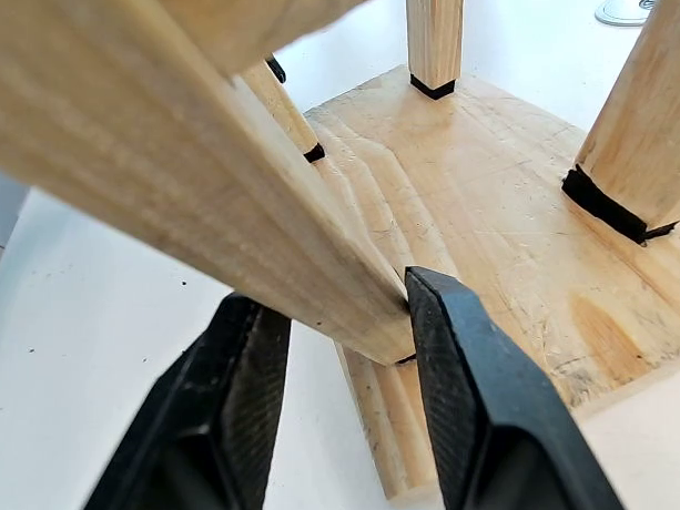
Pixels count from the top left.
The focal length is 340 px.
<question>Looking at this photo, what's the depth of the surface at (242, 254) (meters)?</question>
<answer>0.057 meters</answer>
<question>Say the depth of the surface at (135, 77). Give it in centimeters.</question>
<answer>3.8 centimeters</answer>
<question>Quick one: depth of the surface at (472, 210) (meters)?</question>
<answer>0.167 meters</answer>
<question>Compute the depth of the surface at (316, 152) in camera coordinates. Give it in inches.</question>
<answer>9.5 inches</answer>
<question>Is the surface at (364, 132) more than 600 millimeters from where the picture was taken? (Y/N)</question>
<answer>N</answer>
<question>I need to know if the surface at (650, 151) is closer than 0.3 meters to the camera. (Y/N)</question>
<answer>Y</answer>
